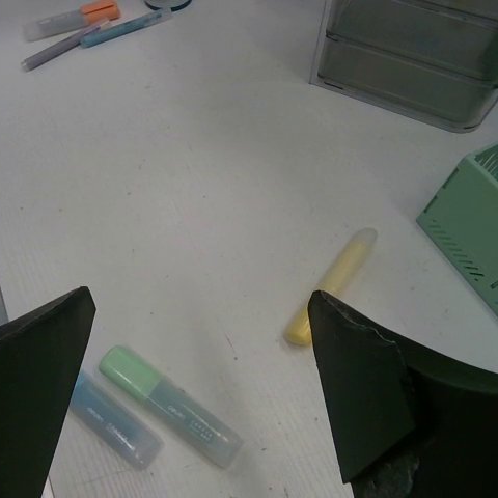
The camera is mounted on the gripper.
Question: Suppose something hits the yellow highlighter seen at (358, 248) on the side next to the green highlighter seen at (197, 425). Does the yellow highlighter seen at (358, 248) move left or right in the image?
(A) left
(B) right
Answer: (B)

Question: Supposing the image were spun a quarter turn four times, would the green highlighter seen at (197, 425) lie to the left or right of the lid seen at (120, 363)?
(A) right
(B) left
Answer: (A)

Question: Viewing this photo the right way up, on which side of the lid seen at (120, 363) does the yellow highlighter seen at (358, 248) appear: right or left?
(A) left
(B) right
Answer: (B)

